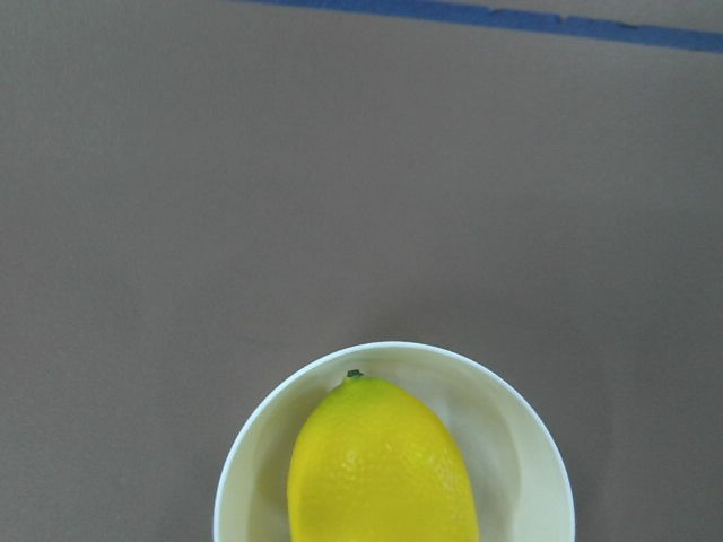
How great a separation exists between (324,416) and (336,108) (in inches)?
5.10

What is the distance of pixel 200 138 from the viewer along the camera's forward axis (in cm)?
22.4

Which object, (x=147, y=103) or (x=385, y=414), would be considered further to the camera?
(x=147, y=103)

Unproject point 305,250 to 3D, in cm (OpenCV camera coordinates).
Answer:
(-2.4, -1.0, 22.3)

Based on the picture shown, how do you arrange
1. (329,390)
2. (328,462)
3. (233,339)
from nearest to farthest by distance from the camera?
(328,462) < (329,390) < (233,339)

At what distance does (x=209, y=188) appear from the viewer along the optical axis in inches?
8.78

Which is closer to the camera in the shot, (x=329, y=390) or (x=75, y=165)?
(x=329, y=390)

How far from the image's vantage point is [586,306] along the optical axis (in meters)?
0.225

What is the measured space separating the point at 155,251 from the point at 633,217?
206mm

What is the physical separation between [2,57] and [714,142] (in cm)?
31.4

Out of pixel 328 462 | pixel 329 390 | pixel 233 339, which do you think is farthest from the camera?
pixel 233 339

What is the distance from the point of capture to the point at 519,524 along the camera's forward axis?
0.202 metres

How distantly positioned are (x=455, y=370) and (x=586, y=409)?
0.070 m

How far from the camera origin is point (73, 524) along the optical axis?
0.211 meters

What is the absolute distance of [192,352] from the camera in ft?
0.714

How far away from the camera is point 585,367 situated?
0.222 m

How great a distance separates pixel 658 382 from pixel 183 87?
0.239 meters

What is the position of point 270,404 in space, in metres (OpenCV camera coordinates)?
(-0.030, 0.044, 0.175)

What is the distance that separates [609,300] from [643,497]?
0.271ft

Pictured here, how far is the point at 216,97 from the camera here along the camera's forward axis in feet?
0.741

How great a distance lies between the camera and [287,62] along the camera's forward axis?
0.749ft

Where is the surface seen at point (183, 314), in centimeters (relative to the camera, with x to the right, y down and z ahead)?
(-7.4, 1.7, 21.9)

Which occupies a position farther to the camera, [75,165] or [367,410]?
[75,165]
